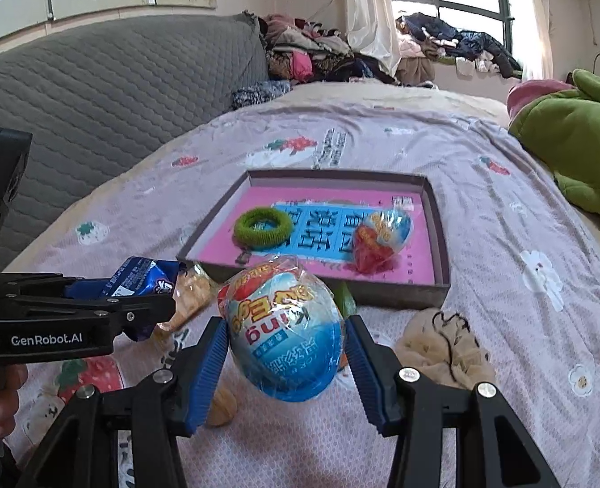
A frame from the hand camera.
What's the distance to pixel (x=310, y=395) from the camera position, in centimeters? Just the number. 10.1
What's the distance to the grey headboard seen at (x=89, y=109) from the camera position, in centimeters? Just the number. 56.6
What's the distance to pixel (x=103, y=369) from the camera position, in centimeters? Just the number. 20.9
What's the distance to the beige scrunchie seen at (x=442, y=348) from the camera position, in centimeters? Just the number. 15.8
What's the distance to the wrapped red-and-blue toy egg seen at (x=285, y=333) from the camera position, in centimeters? Just the number. 10.0
What's the distance to pixel (x=141, y=146) from the camera position, in centimeters? Just the number. 77.5
which one closer to camera, pixel (x=110, y=74) or pixel (x=236, y=227)? pixel (x=236, y=227)
I want the depth gap: how far behind pixel (x=501, y=210) is pixel (x=256, y=156), in centimeters? Just the number. 22.8
